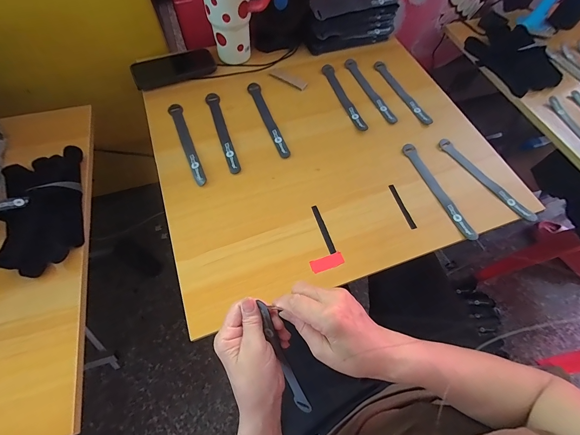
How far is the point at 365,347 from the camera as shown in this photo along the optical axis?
26.8 centimetres

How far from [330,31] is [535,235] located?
1.123 meters

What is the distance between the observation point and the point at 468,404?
0.999 ft

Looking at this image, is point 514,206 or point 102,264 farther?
point 102,264

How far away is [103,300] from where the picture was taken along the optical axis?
84.2 centimetres

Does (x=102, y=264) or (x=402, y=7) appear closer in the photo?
(x=402, y=7)

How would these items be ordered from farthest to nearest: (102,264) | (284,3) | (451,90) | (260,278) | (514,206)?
(451,90), (102,264), (284,3), (514,206), (260,278)

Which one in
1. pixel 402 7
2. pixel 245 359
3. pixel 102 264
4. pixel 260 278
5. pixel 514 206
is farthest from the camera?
pixel 102 264

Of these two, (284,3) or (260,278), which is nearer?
(260,278)

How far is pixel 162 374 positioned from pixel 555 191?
1.217 metres

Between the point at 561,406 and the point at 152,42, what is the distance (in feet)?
2.918

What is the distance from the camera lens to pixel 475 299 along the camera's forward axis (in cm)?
87.4

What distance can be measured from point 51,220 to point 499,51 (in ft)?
3.370

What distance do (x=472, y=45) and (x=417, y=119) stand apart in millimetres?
370

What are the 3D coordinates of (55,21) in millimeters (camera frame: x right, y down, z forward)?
(-470, -391, 555)

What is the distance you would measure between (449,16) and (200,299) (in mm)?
960

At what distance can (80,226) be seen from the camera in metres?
0.468

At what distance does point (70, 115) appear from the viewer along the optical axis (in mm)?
591

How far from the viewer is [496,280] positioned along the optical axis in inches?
39.62

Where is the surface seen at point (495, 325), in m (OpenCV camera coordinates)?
(0.642, 0.339, 0.870)

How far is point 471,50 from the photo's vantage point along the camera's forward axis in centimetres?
71.2

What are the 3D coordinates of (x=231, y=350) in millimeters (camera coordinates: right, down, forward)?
(-61, 140, 290)

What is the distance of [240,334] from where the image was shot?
0.992 ft
